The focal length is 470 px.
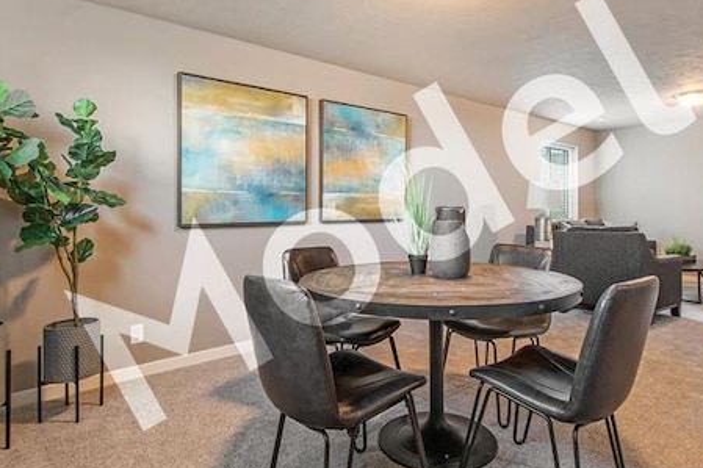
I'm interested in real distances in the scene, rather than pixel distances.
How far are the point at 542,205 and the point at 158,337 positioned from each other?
203 inches

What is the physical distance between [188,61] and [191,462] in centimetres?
247

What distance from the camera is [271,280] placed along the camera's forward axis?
151cm

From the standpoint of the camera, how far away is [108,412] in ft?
8.60

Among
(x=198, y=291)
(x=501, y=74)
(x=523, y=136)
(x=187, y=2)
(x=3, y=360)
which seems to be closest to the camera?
(x=3, y=360)

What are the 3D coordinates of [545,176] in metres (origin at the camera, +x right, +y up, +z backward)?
(2.78, 0.84, -6.48)

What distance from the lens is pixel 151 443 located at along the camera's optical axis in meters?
2.28

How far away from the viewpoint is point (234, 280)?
3543mm

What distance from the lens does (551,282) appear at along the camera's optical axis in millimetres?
1985

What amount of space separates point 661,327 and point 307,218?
10.7 ft

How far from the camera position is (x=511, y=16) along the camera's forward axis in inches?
114

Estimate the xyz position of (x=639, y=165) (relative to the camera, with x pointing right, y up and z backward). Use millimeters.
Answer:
(4451, 1072, -6935)

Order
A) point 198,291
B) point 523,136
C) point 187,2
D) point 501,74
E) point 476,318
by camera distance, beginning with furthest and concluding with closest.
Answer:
1. point 523,136
2. point 501,74
3. point 198,291
4. point 187,2
5. point 476,318

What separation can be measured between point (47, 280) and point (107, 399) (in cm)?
76

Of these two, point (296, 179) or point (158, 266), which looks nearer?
point (158, 266)

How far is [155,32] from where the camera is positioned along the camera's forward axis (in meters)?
3.06

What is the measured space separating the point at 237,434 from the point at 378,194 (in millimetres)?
2574

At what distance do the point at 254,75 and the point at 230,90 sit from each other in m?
0.24

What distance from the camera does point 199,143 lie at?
3.27 m

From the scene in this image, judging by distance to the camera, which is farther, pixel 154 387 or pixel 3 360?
pixel 154 387

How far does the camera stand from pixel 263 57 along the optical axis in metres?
3.56

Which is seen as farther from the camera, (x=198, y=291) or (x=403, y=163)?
(x=403, y=163)

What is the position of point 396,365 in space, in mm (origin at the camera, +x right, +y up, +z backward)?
(290, -815, -2959)
